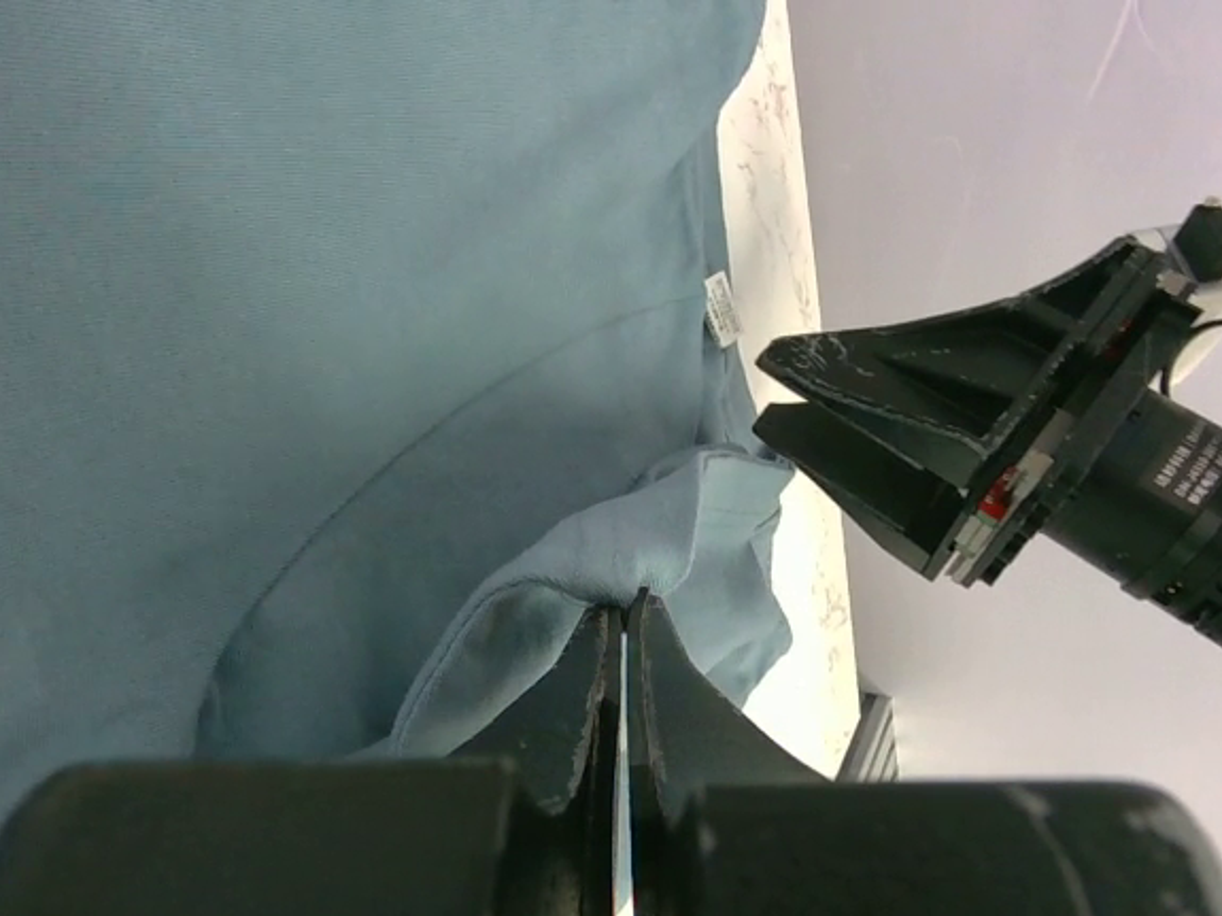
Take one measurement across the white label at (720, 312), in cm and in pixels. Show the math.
Real size ≈ 2.5 cm
Opposite edges: (711, 276), (729, 344)
Apparent size = sqrt((729 - 711)^2 + (344 - 276)^2) = 70 px
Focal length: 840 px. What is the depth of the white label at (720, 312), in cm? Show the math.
Distance from the camera = focal length * real size / apparent size = 840 * 2.5 / 70 = 30.0 cm
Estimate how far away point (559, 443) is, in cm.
23.4
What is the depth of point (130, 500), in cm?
13.6
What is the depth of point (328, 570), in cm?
17.0
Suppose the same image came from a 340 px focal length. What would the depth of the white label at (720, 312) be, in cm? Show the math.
Distance from the camera = focal length * real size / apparent size = 340 * 2.5 / 70 = 12.1 cm
